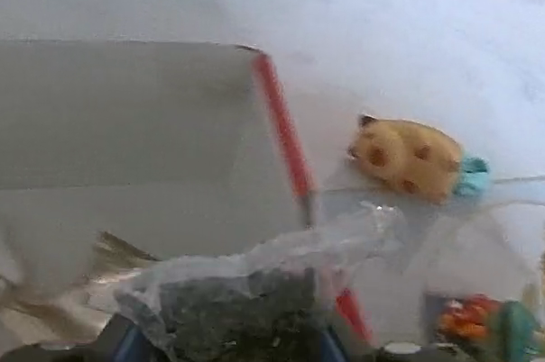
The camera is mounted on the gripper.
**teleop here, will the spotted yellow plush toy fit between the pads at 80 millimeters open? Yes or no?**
Yes

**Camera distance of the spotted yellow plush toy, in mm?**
427 millimeters

